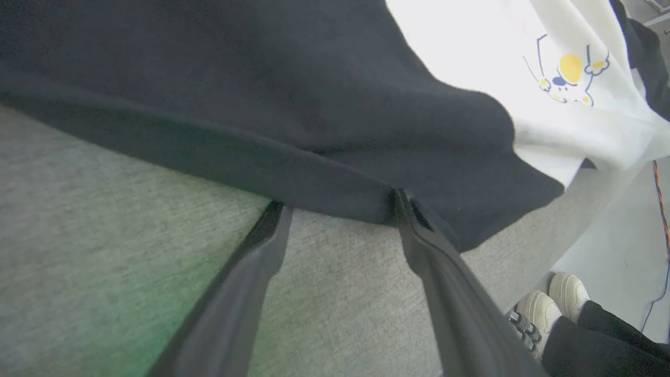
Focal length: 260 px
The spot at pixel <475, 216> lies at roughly 14.5 cm from the camera.
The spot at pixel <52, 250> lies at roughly 7.6 cm from the camera.
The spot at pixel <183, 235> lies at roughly 9.2 cm from the camera.
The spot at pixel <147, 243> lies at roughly 8.8 cm from the camera.
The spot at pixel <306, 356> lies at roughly 10.9 cm from the camera.
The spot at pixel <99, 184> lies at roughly 8.3 cm from the camera.
